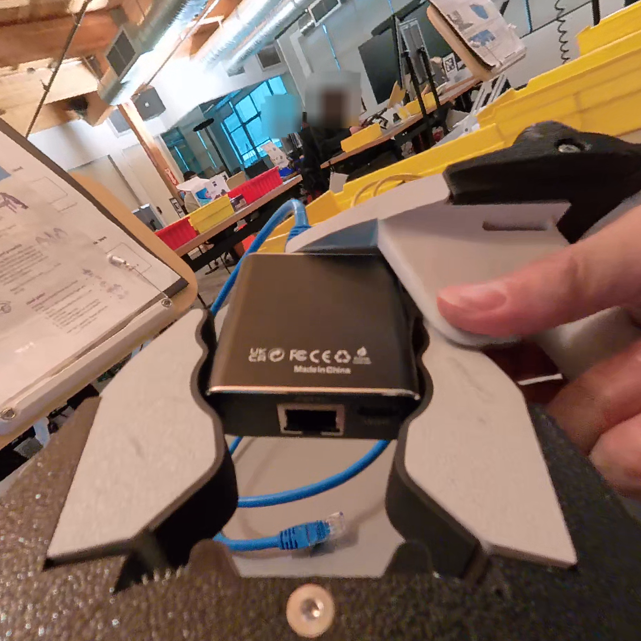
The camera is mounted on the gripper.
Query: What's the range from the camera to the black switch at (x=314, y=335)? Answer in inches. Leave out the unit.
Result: 4.1
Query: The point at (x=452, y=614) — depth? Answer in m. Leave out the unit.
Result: 0.046
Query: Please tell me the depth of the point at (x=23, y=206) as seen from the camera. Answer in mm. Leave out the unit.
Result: 451
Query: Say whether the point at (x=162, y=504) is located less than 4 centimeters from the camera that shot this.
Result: no
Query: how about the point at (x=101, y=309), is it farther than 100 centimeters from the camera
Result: no
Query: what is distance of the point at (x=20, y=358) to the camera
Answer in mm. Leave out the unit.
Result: 367
